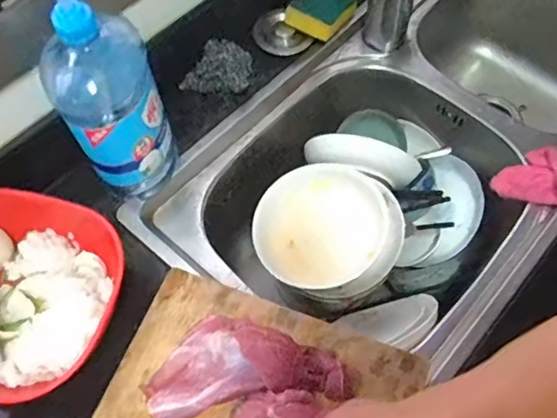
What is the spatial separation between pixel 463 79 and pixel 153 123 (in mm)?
655

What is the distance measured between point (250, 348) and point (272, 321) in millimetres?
42

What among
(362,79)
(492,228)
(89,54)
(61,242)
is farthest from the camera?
(362,79)

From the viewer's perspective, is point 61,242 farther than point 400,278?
No

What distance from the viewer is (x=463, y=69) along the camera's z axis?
0.998 meters

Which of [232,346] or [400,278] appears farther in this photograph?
[400,278]

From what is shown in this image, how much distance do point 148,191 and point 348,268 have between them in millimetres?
281

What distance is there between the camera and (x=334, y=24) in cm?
74.5

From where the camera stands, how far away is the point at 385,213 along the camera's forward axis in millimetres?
699

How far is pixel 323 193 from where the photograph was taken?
0.716 m

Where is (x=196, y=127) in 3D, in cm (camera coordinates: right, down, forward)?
(-10.5, -10.4, 70.5)

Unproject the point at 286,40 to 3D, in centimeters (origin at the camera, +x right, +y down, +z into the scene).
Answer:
(1.3, -23.3, 76.0)

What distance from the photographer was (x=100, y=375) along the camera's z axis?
0.662m

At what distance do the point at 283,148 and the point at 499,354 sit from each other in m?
0.563

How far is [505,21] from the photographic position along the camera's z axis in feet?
3.020

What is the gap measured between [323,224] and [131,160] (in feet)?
0.880

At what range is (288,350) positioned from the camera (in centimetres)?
52.0

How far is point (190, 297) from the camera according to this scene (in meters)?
0.570

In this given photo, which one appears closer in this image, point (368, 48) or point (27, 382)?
point (27, 382)

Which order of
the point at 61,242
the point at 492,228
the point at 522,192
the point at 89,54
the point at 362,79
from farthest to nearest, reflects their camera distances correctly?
the point at 362,79
the point at 492,228
the point at 522,192
the point at 61,242
the point at 89,54

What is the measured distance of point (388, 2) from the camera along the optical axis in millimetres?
741

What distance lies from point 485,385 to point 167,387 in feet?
0.962

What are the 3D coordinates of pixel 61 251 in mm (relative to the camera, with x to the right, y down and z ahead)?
(-231, 46, 584)
